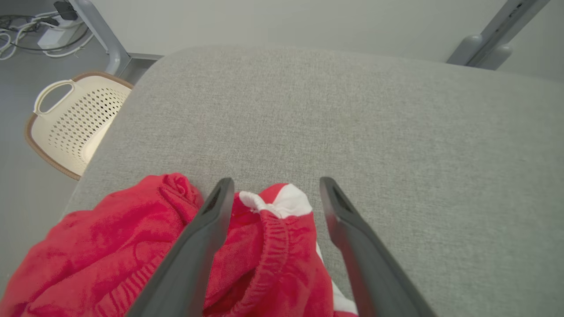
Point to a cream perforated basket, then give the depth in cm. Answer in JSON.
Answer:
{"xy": [75, 128], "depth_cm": 57.0}

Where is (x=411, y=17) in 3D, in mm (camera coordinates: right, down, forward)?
(278, -329, 456)

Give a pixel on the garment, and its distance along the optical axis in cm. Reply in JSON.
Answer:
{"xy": [110, 256], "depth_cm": 11.2}

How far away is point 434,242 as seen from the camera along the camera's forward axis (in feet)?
0.504

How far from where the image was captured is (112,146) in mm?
212

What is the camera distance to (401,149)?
18.9cm

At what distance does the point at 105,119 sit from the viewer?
2.088 feet

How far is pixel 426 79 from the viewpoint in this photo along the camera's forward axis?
23.4 centimetres

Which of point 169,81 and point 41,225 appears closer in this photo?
point 169,81

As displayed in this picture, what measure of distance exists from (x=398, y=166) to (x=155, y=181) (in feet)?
0.614

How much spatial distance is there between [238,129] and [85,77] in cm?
63.7

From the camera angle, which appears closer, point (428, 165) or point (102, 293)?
point (102, 293)

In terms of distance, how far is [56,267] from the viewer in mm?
107

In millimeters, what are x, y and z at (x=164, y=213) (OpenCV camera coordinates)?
(-72, 27, 130)

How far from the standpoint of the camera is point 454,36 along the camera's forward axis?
1.558ft

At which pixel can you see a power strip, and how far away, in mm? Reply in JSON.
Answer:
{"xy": [49, 37], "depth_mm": 822}

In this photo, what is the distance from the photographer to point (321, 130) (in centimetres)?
20.0

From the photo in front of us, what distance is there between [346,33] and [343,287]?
55.8cm

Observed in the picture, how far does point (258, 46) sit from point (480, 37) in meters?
0.540

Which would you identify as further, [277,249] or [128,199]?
[128,199]
